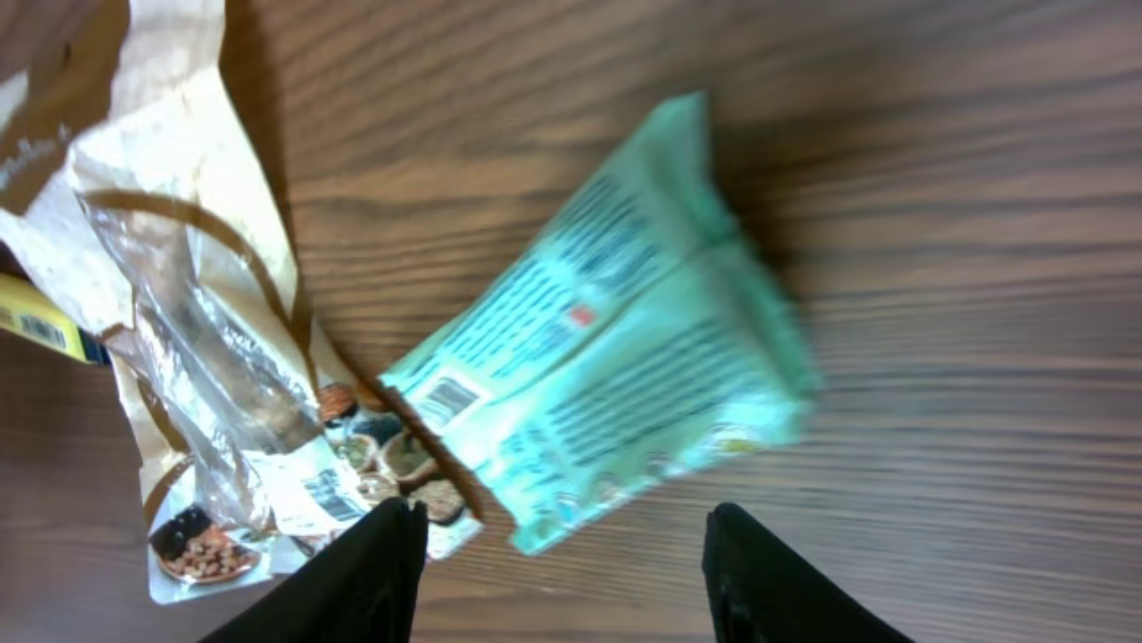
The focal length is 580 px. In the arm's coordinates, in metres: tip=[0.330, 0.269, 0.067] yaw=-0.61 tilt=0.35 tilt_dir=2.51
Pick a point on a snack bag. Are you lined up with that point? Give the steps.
Snack bag: pixel (616, 374)
Spot straight below the gripper: (635, 392)
Offset right in the image ≈ -0.005 m
Offset up in the image ≈ 0.003 m
Image right, in the arm's axes = (cos(yaw), sin(yaw)) = (cos(-0.61), sin(-0.61)) = (0.820, -0.573)
Image up, in the arm's axes = (-sin(yaw), cos(yaw)) = (0.573, 0.820)
Move = offset right × image right + offset up × image up = -0.005 × (0.820, -0.573) + 0.003 × (0.573, 0.820) = (-0.002, 0.005) m
Target = tip + move = (0.330, 0.269) + (-0.002, 0.005) = (0.328, 0.274) m
Distance to move = √((-0.002)² + 0.005²) = 0.005 m
Lined up (within 0.02 m)? 0.005 < 0.02, so yes
